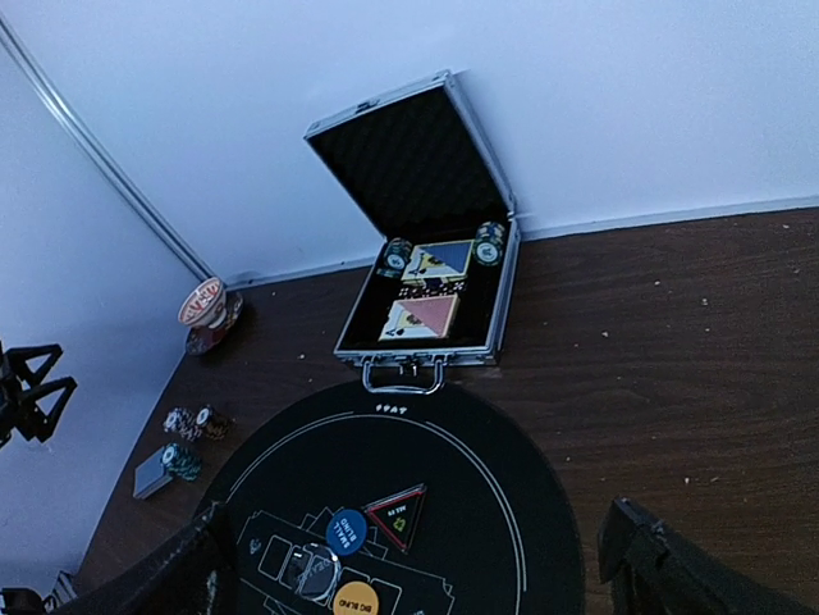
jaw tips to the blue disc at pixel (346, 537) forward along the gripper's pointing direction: 7.7 inches
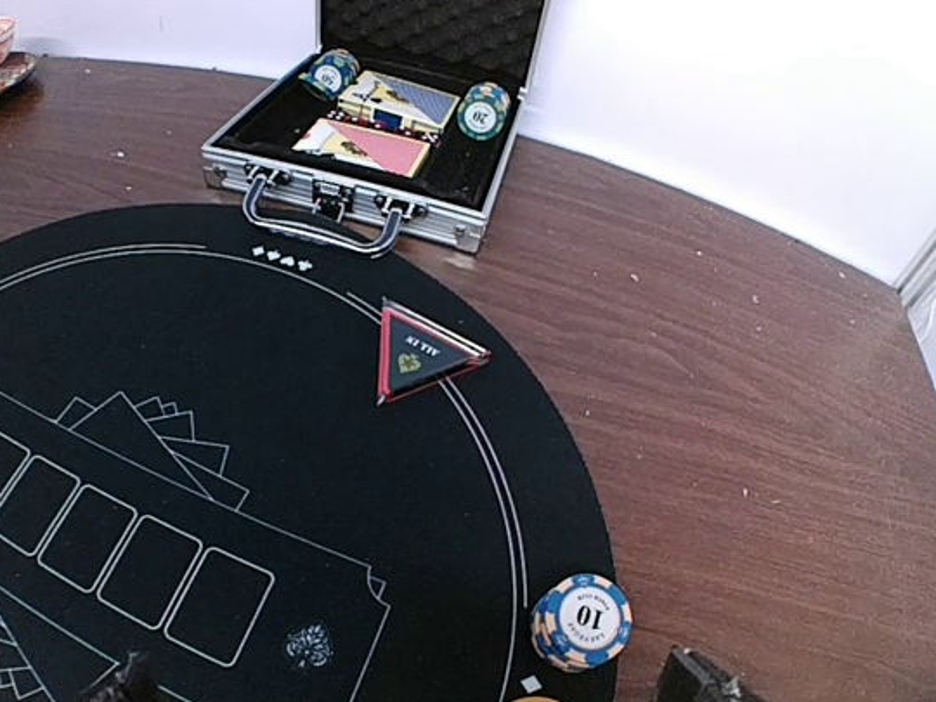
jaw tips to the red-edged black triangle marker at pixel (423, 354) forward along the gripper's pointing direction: 9.2 inches
